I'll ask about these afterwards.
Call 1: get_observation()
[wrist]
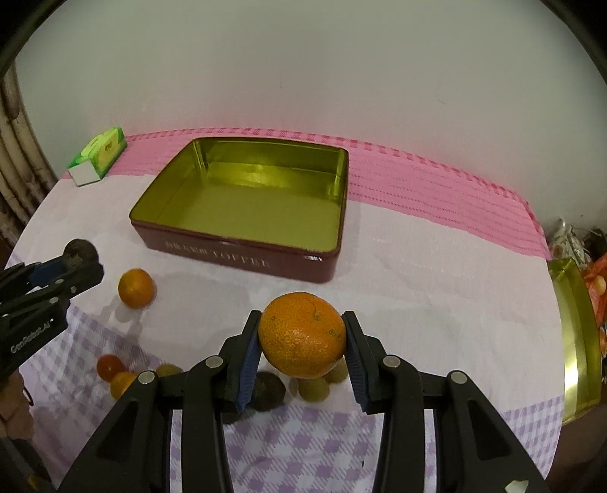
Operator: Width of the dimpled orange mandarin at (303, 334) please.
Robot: 3.7 cm.
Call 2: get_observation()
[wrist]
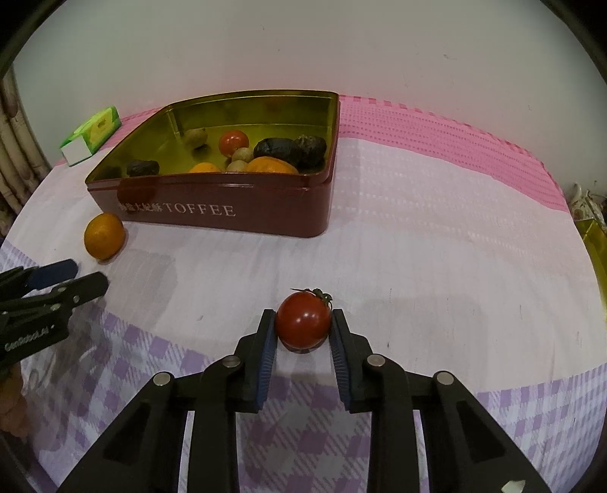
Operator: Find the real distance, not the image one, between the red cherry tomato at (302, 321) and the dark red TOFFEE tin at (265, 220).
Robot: 7.4 cm.
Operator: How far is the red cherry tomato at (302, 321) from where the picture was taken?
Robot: 10.1 cm.
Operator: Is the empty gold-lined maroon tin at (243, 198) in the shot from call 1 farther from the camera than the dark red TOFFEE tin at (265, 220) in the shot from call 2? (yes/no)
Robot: Yes.
